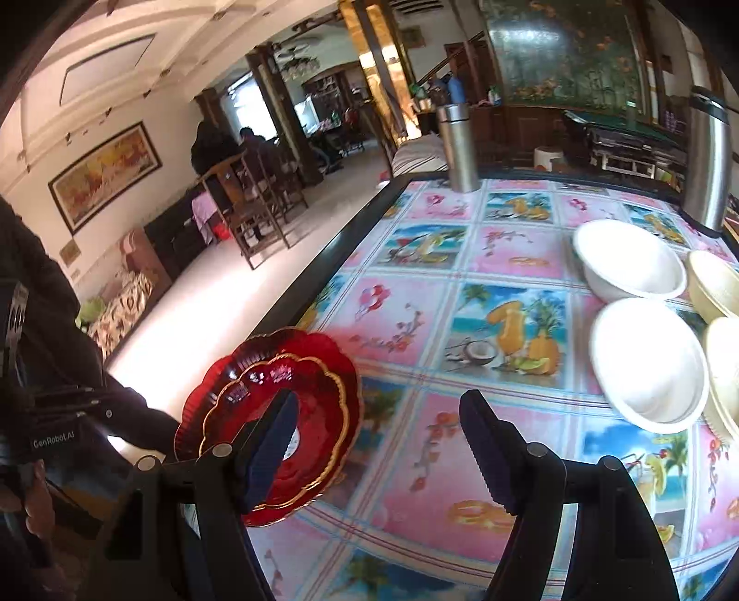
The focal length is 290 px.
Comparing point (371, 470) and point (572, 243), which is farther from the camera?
point (572, 243)

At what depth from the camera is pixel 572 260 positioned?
0.305 metres

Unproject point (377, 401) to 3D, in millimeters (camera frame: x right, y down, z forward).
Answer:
(0, 77, 254)

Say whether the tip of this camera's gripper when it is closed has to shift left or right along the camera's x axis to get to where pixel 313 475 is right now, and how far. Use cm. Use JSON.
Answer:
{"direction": "left", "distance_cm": 5.0}

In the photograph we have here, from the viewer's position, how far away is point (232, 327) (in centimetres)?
179.1

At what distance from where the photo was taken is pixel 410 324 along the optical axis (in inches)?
12.25

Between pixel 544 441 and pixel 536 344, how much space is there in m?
0.098

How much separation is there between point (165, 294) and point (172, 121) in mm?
3102

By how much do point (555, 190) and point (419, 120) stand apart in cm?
288.8

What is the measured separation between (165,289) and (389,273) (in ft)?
11.968

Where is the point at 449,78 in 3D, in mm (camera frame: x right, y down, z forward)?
(754, -2491, 2098)

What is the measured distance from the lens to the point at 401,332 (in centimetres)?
30.7

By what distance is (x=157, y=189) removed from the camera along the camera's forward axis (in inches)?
122.80

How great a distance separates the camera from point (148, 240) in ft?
8.351

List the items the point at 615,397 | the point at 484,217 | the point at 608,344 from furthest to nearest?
the point at 484,217 > the point at 608,344 > the point at 615,397

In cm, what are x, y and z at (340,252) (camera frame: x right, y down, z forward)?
(-6.3, -11.2, 47.4)

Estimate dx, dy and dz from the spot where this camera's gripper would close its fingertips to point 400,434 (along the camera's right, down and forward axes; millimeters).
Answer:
(18, 61, 94)

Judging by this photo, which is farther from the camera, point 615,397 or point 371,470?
point 371,470

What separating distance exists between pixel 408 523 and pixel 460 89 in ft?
10.822

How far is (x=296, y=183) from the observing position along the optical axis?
3.076m

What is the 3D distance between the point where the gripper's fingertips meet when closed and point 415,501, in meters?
0.115

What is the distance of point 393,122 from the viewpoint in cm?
270.2

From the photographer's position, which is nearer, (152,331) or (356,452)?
(356,452)

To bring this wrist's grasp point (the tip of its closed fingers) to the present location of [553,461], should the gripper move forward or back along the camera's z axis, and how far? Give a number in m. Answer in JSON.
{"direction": "back", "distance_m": 0.068}

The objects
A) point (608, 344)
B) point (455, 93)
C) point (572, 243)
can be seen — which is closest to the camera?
point (608, 344)

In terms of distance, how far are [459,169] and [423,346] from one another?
407 mm

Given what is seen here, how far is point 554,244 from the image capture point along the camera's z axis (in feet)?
1.106
